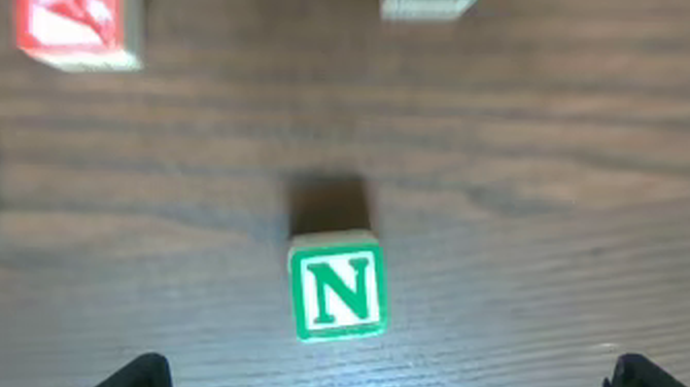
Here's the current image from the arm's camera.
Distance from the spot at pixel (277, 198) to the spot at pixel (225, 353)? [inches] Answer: About 2 inches.
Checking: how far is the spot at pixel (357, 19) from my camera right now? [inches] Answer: About 9 inches.
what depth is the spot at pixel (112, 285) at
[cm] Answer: About 24 centimetres.
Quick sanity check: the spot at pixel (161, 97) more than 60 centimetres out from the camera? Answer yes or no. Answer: No.
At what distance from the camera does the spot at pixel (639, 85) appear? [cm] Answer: About 25 centimetres.
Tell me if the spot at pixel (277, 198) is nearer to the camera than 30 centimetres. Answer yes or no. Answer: Yes.
